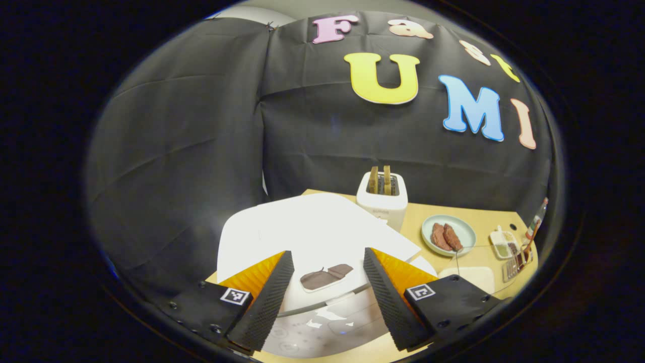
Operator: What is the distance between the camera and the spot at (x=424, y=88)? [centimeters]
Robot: 47.5
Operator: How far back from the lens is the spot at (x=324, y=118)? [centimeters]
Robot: 70.5
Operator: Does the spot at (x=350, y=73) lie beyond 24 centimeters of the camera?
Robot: Yes
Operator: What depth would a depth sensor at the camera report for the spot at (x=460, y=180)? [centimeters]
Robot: 55.6
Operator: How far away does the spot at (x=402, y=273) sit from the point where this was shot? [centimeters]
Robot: 9.1
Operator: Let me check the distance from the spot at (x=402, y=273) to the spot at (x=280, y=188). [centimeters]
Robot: 94.4
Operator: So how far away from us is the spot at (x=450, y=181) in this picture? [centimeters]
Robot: 58.2
